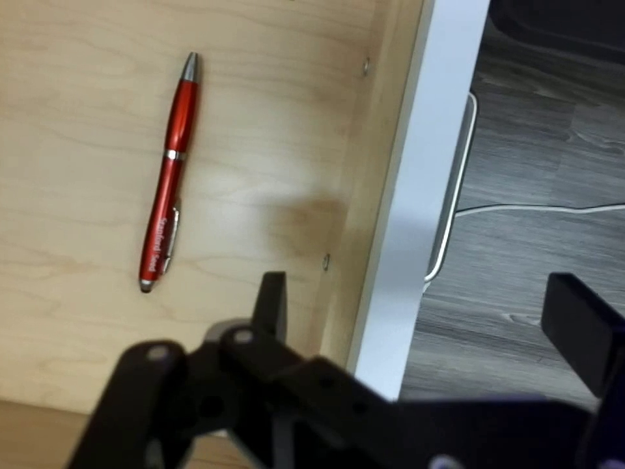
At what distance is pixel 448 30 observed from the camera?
17.1cm

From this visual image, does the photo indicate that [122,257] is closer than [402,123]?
No

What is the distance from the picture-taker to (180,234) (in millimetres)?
279

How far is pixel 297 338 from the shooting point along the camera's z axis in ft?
0.945

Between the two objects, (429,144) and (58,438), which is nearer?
(429,144)

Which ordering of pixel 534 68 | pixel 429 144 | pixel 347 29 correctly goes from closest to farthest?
pixel 429 144
pixel 347 29
pixel 534 68

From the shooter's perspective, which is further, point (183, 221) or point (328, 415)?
point (183, 221)

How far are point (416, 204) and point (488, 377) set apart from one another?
1.002 m

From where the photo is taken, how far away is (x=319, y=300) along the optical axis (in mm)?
270

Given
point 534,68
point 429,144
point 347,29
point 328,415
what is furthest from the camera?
point 534,68

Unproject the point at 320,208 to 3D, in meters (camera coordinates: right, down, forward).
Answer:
(0.005, -0.015, 0.276)

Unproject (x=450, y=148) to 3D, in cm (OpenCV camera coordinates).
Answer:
(5.2, -3.2, 17.8)

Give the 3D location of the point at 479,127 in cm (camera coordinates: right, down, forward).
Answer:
(34.2, -21.8, 96.9)

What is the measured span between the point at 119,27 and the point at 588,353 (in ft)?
0.859

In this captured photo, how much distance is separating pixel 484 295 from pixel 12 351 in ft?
3.023

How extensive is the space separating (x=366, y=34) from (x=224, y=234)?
137 mm

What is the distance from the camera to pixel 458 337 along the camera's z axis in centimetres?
103.8

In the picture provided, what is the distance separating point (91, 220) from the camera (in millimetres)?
276

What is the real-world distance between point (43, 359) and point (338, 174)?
207 mm

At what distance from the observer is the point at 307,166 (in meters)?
0.272

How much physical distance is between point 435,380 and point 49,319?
92.2 cm

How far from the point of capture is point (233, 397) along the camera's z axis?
0.379ft

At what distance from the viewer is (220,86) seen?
0.264m
